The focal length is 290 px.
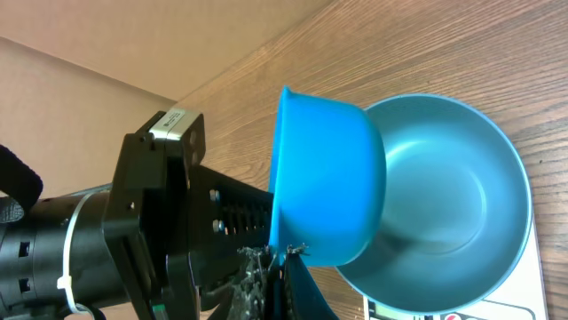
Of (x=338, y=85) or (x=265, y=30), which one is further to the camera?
(x=265, y=30)

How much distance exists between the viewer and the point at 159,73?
70.6 cm

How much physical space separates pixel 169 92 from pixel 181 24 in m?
0.306

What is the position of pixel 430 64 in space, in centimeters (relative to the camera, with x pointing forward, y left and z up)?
(32.8, -17.1, 10.8)

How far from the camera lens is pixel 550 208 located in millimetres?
232

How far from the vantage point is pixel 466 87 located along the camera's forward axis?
29.6 centimetres

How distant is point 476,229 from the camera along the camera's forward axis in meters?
0.232

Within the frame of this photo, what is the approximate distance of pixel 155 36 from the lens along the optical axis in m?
0.572

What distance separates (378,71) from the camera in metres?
0.377

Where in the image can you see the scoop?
(328, 178)

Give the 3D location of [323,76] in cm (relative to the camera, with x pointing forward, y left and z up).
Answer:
(44.9, -6.5, 12.9)

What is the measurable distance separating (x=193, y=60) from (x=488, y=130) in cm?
60.2

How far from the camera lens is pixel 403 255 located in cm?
26.6

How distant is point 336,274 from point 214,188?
0.900ft

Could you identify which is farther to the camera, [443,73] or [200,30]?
[200,30]

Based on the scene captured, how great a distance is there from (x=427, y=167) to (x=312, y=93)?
0.771 feet

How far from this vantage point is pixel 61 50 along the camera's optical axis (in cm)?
63.0

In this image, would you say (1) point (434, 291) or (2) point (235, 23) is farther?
(2) point (235, 23)
